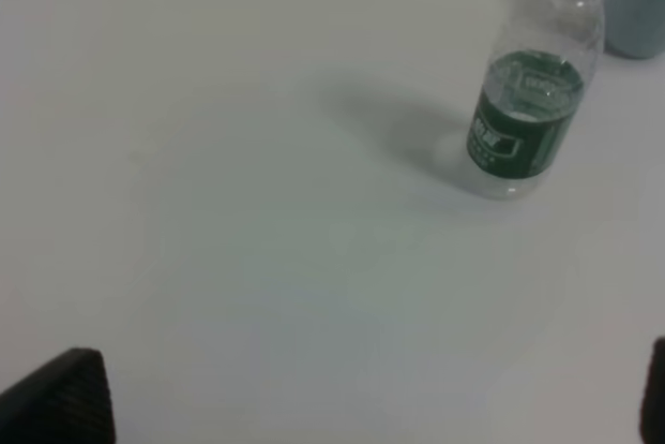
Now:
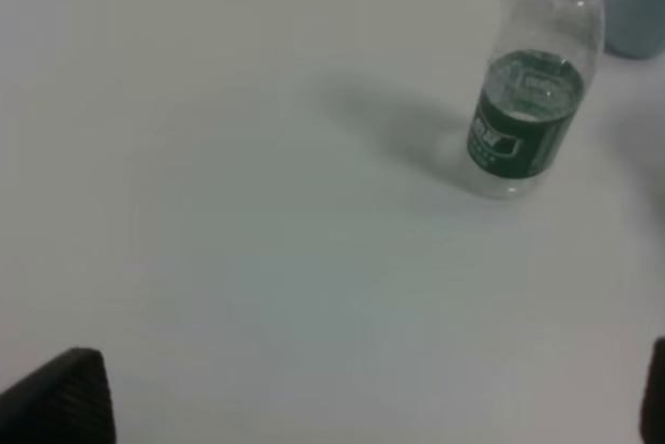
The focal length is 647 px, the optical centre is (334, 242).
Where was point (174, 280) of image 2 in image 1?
[173, 280]
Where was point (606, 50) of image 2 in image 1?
[606, 51]
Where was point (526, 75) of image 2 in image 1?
[526, 76]
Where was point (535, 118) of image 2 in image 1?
[535, 118]
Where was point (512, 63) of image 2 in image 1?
[512, 64]
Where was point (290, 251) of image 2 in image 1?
[290, 251]
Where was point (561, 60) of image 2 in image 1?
[561, 60]
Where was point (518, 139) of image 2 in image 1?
[518, 140]
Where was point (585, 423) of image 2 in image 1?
[584, 423]
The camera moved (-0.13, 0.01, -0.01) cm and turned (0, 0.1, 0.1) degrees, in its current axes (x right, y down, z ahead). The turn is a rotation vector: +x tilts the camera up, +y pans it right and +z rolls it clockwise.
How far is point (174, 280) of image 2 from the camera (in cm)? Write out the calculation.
Same point in image 1: (173, 280)
Lens distortion: small
With the camera's turn undone = (173, 280) rotated by (0, -0.1, -0.1) degrees = (172, 280)
Parallax in x = 172 - 174 = -2 px, too small to triangulate
Depth by eye ≈ 37.6 cm
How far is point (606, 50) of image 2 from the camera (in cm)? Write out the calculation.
Same point in image 1: (606, 51)
Lens distortion: small
With the camera's turn undone = (606, 51) rotated by (0, -0.1, -0.1) degrees = (604, 51)
Parallax in x = 604 - 606 = -2 px, too small to triangulate
Depth by eye ≈ 51.6 cm
